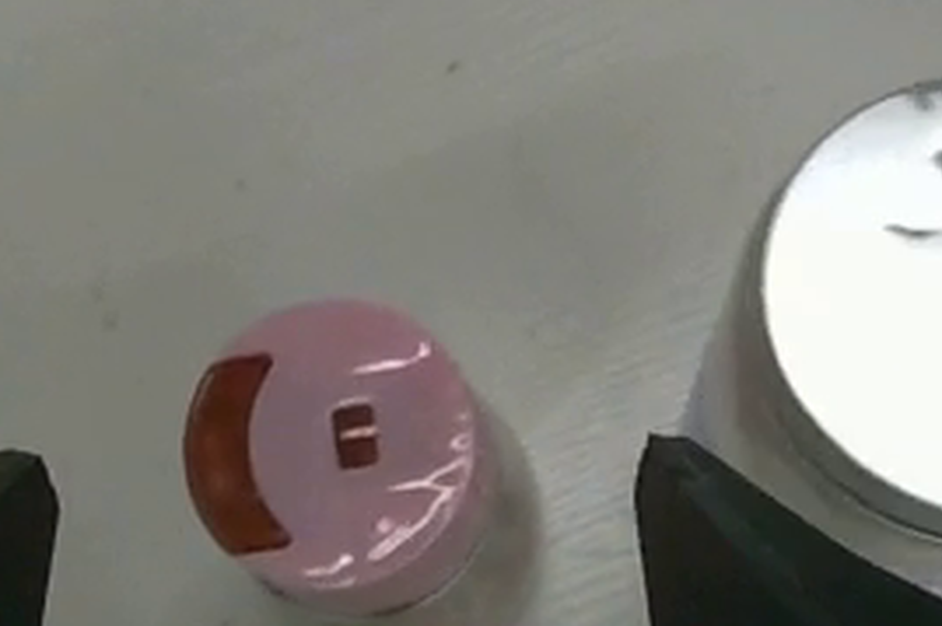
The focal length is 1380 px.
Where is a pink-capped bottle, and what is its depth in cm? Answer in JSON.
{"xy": [355, 470], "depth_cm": 21.0}
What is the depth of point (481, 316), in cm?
32.7
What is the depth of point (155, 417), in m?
0.329
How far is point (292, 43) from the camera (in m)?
0.355
